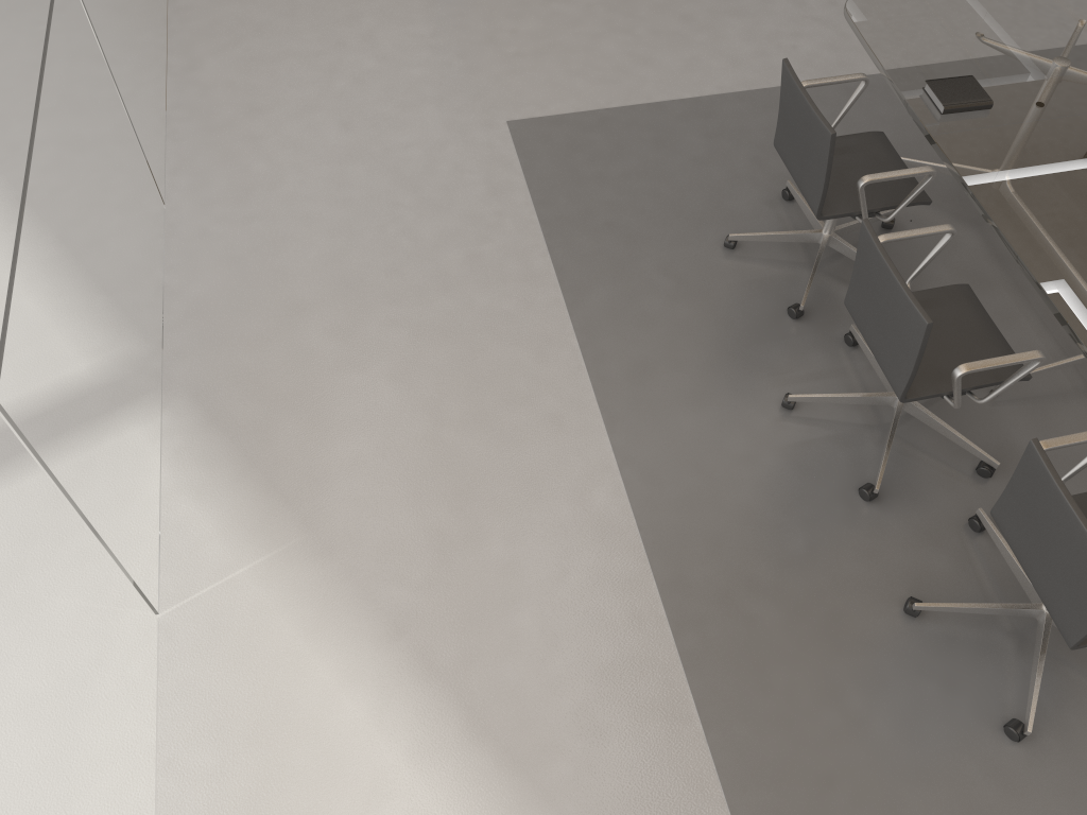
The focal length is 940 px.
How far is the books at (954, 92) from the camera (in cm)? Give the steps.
Edge pixels: (928, 98), (985, 91)
Real size: about 20.1 cm
Size in the image = sqrt((985 - 928)^2 + (98 - 91)^2) = 57 px
Depth = focal length * real size / size in the image = 940 * 20.1 / 57 = 331.5 cm
